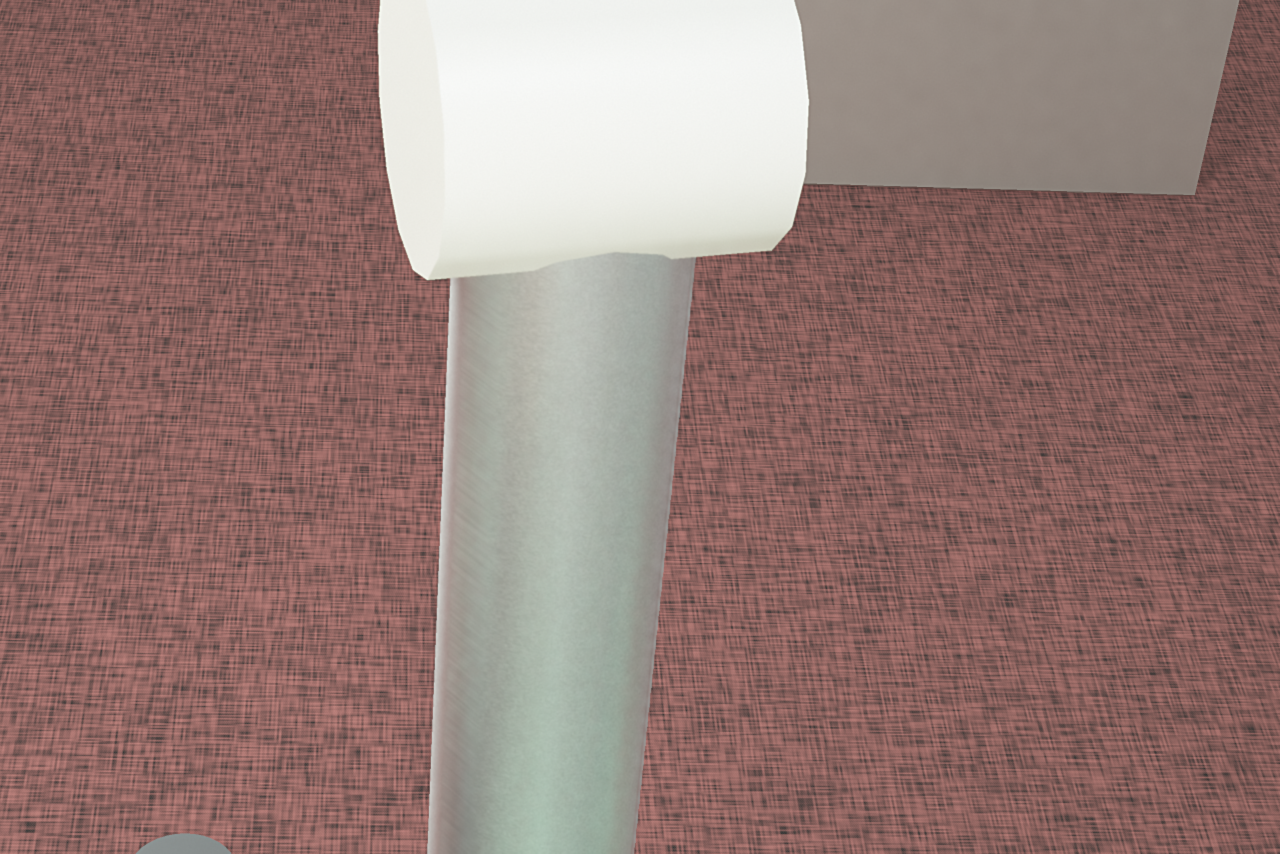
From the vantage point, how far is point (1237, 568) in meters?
2.372

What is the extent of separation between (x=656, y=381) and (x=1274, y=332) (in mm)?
2118

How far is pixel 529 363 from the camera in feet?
2.111

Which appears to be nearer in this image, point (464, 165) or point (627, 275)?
point (464, 165)

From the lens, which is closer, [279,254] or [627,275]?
[627,275]

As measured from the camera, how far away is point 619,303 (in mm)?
634

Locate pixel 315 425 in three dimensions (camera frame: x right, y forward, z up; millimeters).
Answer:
(-291, 2439, 1)

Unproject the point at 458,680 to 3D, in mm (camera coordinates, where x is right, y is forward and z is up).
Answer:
(-48, 715, -67)

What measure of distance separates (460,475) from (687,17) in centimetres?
13.9

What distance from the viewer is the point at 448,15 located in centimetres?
59.0

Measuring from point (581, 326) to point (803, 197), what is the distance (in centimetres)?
220.1

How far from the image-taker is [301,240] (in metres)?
2.682

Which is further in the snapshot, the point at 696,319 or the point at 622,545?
the point at 696,319

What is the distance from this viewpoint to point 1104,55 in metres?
2.767

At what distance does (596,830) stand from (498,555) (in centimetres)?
10.0

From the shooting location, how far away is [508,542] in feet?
2.220

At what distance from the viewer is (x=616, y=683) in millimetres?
710

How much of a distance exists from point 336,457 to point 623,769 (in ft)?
5.548

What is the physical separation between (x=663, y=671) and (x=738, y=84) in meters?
1.627

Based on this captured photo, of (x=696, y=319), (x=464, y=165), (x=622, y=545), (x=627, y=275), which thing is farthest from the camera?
(x=696, y=319)

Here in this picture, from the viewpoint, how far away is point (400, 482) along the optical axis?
238.1 cm

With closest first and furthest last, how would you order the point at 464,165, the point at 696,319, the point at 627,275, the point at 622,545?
the point at 464,165 → the point at 627,275 → the point at 622,545 → the point at 696,319

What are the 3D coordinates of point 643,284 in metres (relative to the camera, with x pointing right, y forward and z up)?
(0.001, 0.634, 0.033)
